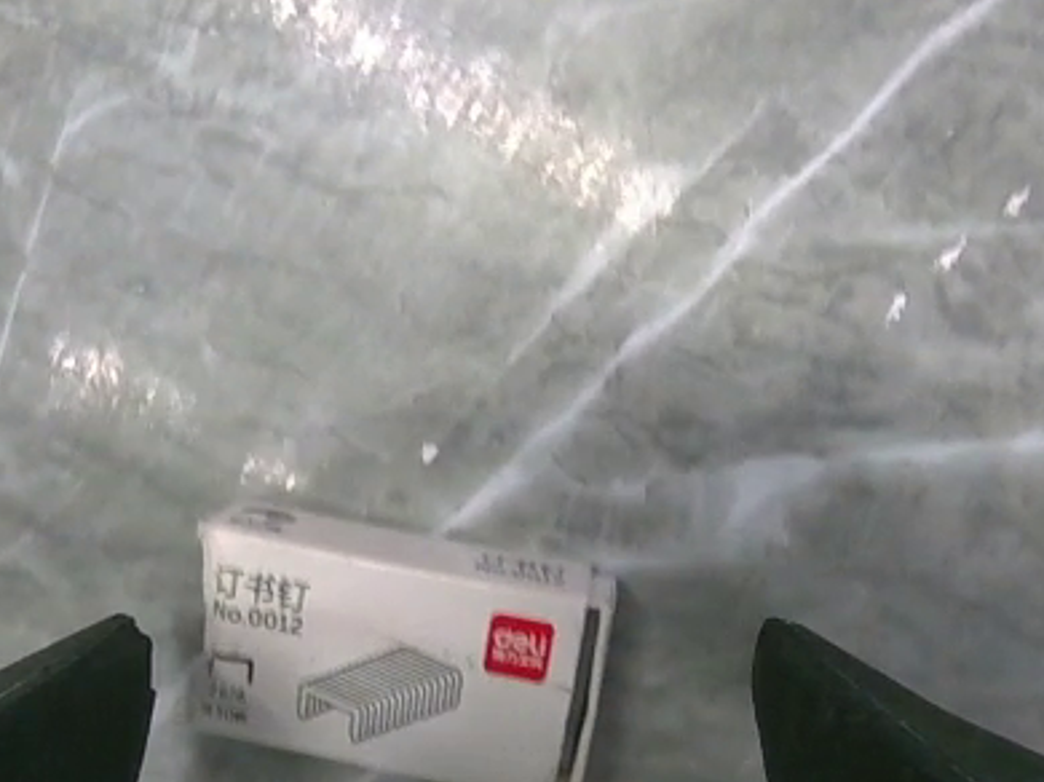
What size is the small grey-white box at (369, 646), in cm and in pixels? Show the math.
Physical size ≈ 5.5 cm
Edge pixels: (206, 616), (598, 690)
Apparent size = √((598 - 206)² + (690 - 616)²) = 399 px
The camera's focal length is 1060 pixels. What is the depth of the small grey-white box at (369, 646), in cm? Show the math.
Depth = focal length · physical size / apparent size = 1060 · 5.5 / 399 = 14.6 cm
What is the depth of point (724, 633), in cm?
15.2
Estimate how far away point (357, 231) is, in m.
0.149
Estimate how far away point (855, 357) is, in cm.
14.3
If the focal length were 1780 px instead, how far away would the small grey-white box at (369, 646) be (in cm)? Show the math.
Depth = focal length · physical size / apparent size = 1780 · 5.5 / 399 = 24.5 cm
